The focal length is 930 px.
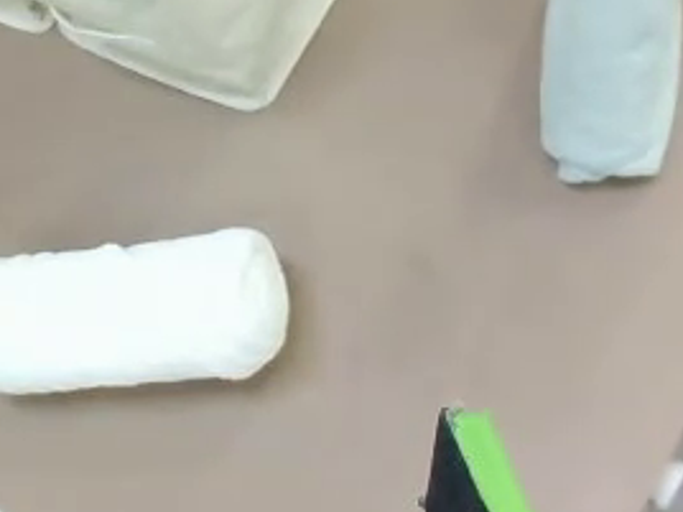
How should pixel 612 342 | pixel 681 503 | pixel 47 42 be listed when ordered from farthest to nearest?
1. pixel 681 503
2. pixel 47 42
3. pixel 612 342

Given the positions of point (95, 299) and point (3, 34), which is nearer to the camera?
point (95, 299)

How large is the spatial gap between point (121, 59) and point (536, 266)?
1.103ft

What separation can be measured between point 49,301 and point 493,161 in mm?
277

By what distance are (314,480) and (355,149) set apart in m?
0.208

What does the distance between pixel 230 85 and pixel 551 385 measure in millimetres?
282

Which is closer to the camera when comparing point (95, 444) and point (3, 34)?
point (95, 444)

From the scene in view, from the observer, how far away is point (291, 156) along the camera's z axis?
0.601 m

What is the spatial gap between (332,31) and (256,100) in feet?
0.238

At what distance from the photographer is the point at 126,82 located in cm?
66.7

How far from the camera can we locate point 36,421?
0.594 m

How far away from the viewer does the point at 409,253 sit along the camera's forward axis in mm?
554

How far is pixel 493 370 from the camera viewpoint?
1.694 ft

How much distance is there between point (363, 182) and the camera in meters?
0.580

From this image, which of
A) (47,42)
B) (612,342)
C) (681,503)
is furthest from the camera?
(681,503)

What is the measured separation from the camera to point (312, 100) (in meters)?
0.611

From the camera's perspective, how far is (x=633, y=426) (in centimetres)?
48.1

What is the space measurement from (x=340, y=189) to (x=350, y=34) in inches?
4.50

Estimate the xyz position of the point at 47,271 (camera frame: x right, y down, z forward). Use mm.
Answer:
(-174, 10, 531)

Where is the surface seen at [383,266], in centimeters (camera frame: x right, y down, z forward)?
(2.6, 0.6, 55.7)

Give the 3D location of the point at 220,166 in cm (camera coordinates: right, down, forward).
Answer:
(-8.1, -6.0, 61.7)

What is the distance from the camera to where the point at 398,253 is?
557 millimetres
